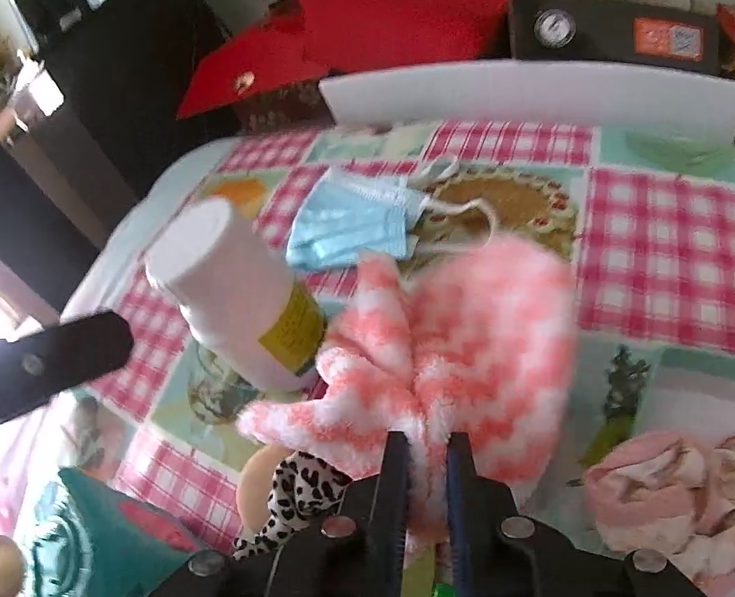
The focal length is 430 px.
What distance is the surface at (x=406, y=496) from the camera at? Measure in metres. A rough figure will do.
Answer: 0.09 m
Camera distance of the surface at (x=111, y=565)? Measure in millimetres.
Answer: 117 mm
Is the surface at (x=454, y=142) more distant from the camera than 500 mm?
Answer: No
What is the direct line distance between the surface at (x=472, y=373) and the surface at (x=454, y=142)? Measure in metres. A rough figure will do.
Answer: 0.24 m
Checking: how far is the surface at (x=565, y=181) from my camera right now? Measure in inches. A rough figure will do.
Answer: 10 in
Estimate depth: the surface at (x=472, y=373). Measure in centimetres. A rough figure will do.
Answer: 12 cm
